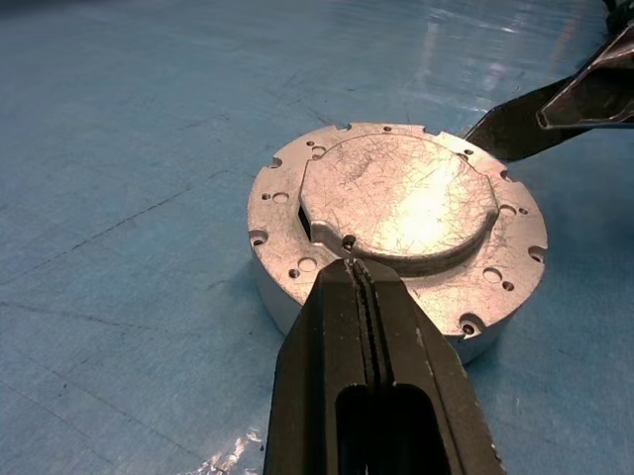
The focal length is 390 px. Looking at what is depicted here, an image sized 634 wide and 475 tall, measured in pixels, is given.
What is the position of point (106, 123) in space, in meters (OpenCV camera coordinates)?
(-0.126, -0.071, 0.230)

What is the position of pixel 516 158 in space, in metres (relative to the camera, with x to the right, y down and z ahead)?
(0.090, -0.038, 0.174)

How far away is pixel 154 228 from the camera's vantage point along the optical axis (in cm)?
16.4

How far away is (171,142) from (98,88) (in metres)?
0.10

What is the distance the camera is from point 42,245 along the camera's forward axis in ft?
0.50

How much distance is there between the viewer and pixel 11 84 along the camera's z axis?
26.3 cm

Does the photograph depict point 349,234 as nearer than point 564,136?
Yes

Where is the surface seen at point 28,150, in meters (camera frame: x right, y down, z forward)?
(-0.153, -0.048, 0.202)

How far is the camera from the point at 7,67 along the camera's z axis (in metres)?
0.29

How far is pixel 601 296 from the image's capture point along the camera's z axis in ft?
0.51

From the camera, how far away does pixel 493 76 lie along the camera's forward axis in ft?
1.15

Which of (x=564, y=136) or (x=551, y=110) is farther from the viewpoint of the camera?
(x=564, y=136)

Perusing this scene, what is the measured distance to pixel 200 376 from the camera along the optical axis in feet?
0.38

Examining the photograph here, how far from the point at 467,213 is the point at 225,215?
10.2 cm

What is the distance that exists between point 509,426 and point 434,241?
0.192 ft

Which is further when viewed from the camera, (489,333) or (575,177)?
(575,177)

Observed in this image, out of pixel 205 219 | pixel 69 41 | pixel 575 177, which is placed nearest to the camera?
pixel 205 219

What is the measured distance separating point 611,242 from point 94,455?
0.717 ft

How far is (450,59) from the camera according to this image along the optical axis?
0.38 meters

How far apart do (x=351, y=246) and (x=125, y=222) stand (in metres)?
0.11

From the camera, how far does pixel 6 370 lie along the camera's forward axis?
114 mm

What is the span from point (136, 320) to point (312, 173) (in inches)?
3.03

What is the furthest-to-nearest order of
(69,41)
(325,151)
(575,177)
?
1. (69,41)
2. (575,177)
3. (325,151)
